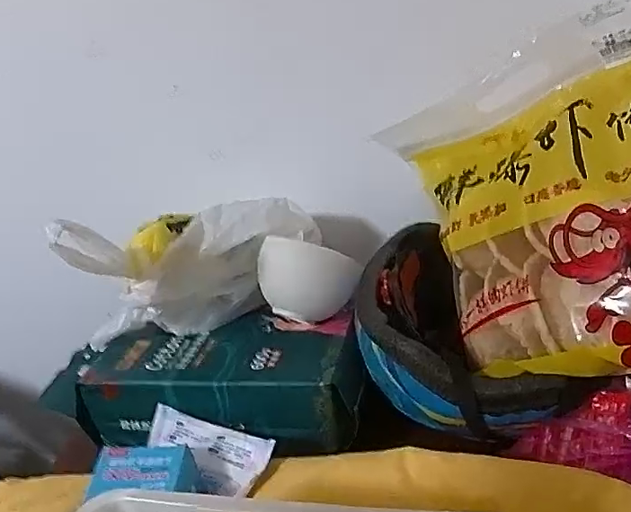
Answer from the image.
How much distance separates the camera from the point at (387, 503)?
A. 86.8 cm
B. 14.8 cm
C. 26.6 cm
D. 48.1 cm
D. 48.1 cm
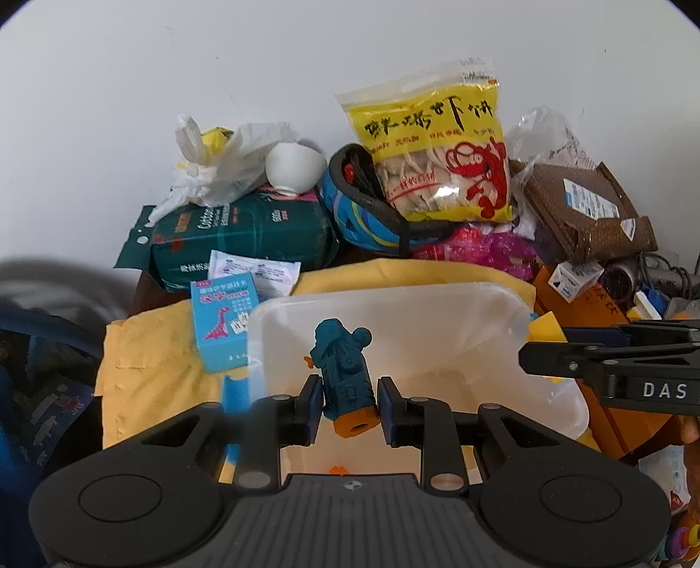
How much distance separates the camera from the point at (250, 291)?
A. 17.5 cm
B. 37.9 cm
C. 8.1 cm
B. 37.9 cm
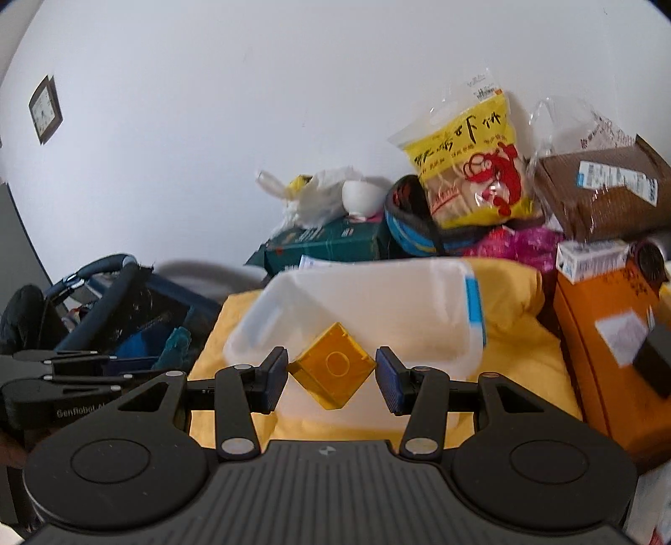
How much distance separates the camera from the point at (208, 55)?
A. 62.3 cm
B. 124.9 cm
A. 62.3 cm
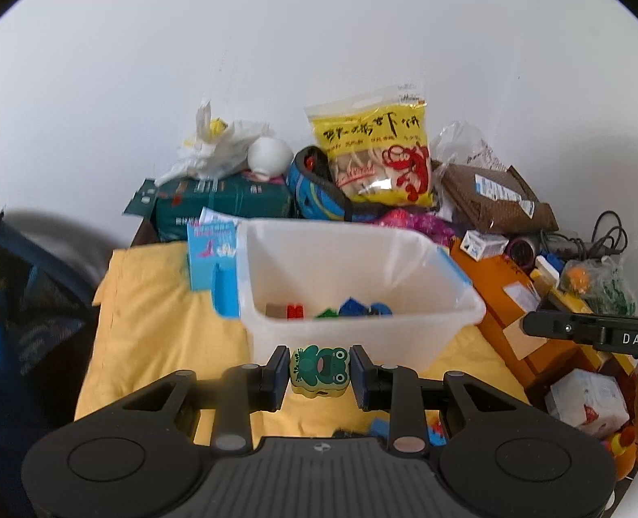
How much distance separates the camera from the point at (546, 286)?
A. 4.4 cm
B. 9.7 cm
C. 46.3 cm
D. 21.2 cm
C. 46.3 cm
